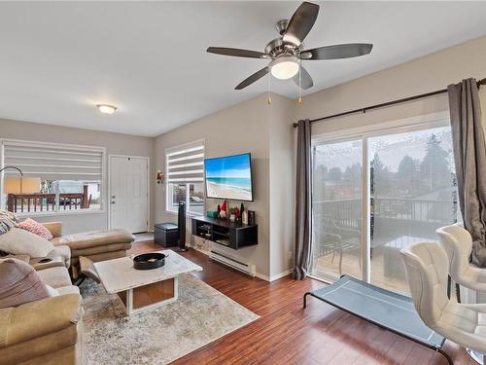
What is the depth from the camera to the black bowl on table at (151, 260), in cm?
264.8
